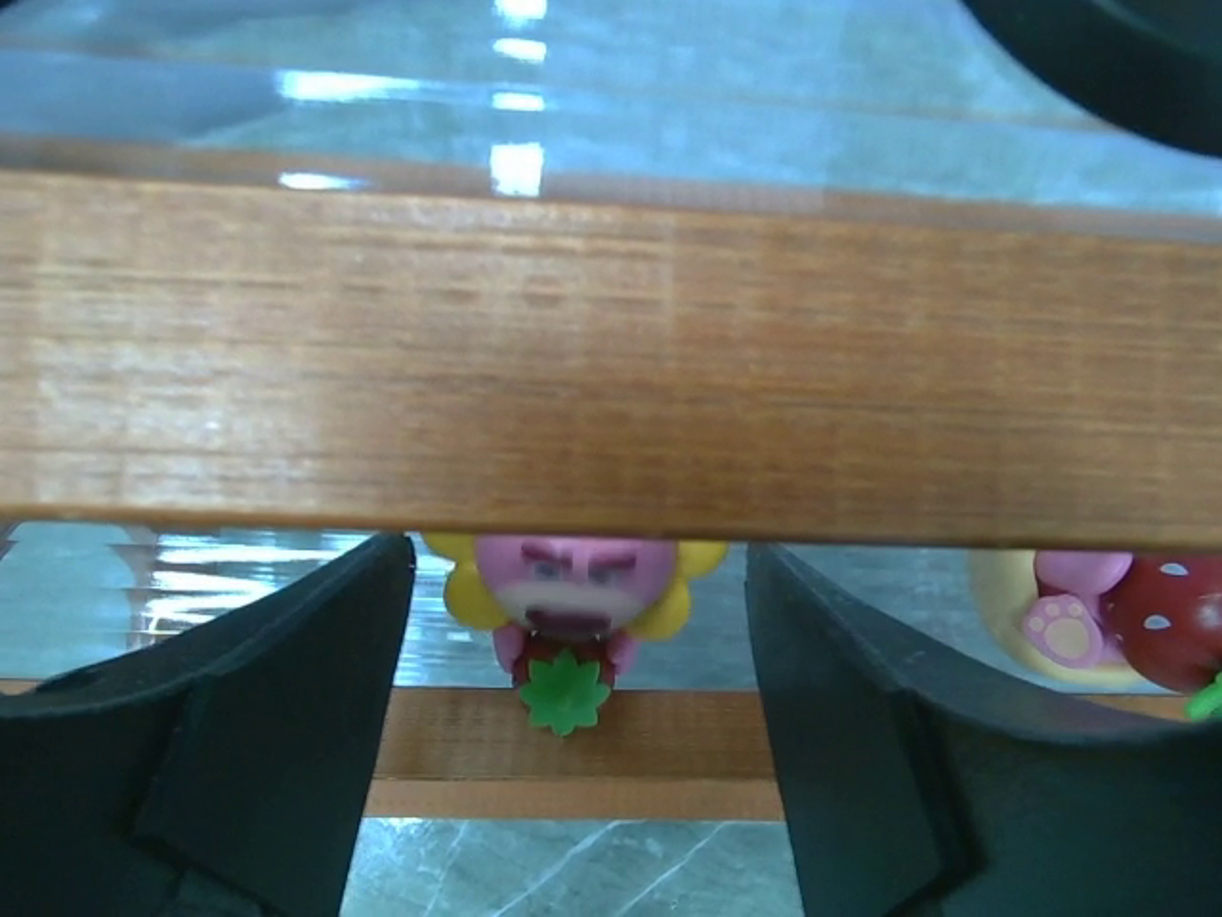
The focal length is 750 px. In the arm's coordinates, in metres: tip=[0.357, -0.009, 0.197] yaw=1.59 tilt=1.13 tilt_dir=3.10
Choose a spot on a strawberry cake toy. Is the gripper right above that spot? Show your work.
Strawberry cake toy: at (566, 606)
Where the gripper would land: (578, 552)
Offset right in the image ~ -0.003 m
Offset up in the image ~ -0.012 m
Image right, in the arm's axes = (cos(yaw), sin(yaw)) = (cos(1.59), sin(1.59)) = (-0.019, 1.000)
Image up, in the arm's axes = (-sin(yaw), cos(yaw)) = (-1.000, -0.019)
Move = offset right * image right + offset up * image up = -0.003 * (-0.019, 1.000) + (-0.012) * (-1.000, -0.019) = (0.012, -0.003) m
Target = tip + move = (0.357, -0.009) + (0.012, -0.003) = (0.369, -0.012) m
Distance to move = sqrt(0.012**2 + (-0.003)**2) = 0.012 m
Lined up (within 0.02 m)? 0.012 < 0.02, so yes
